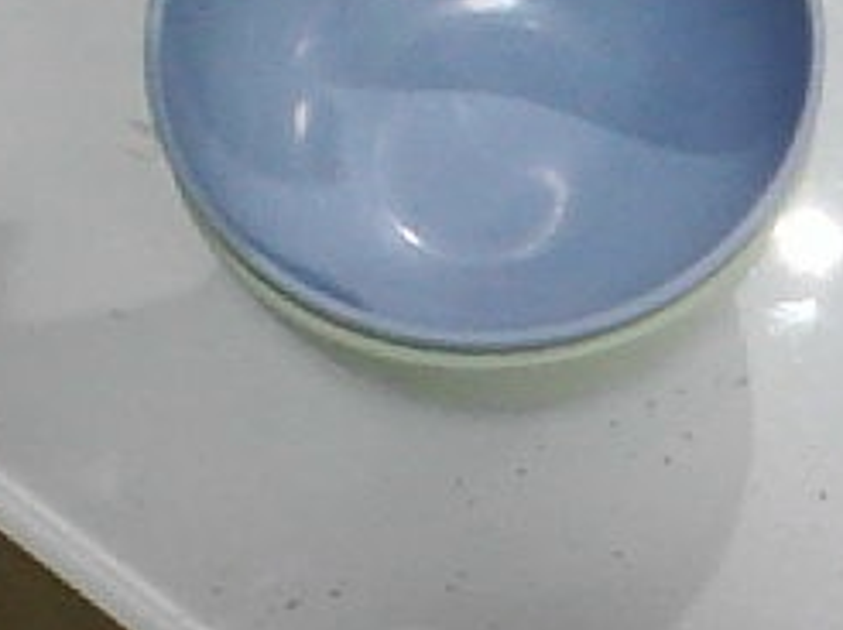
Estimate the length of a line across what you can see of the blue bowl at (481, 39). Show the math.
Real span ≈ 13.3 cm
Edges: (149, 56), (813, 56)
Span in pixels = 813 - 149 = 664 px
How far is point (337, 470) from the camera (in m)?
0.371
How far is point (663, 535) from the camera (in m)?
0.362
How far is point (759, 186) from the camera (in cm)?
33.6
